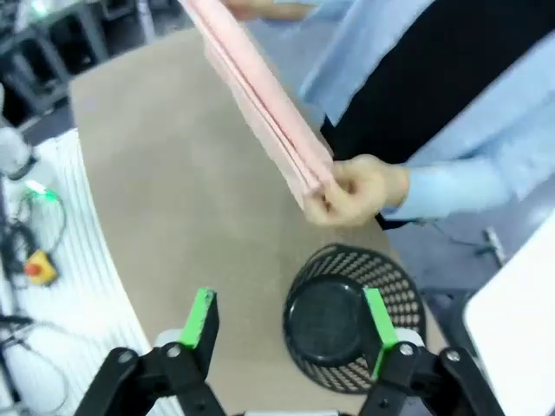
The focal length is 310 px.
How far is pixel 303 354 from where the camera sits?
61.5 centimetres

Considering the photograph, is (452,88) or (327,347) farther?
(327,347)

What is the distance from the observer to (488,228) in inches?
68.33

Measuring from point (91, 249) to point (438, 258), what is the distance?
1.706m

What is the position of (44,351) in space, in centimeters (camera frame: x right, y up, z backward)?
(-69.1, -40.7, -67.4)

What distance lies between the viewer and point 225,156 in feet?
2.438

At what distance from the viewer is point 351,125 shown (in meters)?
0.696

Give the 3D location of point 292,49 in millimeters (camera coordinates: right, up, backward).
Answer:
(94, 1151, -2011)

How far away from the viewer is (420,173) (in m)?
0.449

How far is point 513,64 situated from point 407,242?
1.428 m

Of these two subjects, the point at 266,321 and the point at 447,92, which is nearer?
the point at 447,92

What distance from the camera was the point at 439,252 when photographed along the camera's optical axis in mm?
1665

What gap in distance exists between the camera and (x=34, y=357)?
2.170 feet

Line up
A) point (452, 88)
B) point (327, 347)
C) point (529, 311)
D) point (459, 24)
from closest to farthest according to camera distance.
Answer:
point (459, 24)
point (452, 88)
point (327, 347)
point (529, 311)

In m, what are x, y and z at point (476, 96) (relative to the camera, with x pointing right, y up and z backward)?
(0.324, 0.192, -0.421)

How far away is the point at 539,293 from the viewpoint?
28.36 inches

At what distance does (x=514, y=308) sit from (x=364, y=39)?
0.821 metres

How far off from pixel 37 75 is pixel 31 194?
164.0 centimetres

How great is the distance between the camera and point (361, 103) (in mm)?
642

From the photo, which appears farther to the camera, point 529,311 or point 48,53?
point 48,53

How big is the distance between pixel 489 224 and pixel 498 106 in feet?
5.618

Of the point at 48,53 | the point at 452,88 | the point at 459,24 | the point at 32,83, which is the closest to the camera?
the point at 459,24

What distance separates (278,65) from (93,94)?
4.755ft
